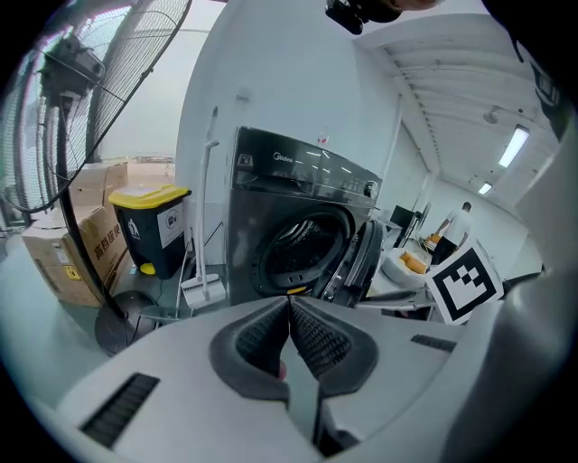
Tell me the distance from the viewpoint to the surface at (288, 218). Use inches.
15.2 in
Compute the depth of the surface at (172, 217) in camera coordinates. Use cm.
70.8 cm
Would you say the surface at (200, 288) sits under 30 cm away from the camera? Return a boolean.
false
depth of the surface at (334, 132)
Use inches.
45.8 in
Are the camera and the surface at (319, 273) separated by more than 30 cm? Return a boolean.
true
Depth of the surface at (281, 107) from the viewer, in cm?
86.3 cm
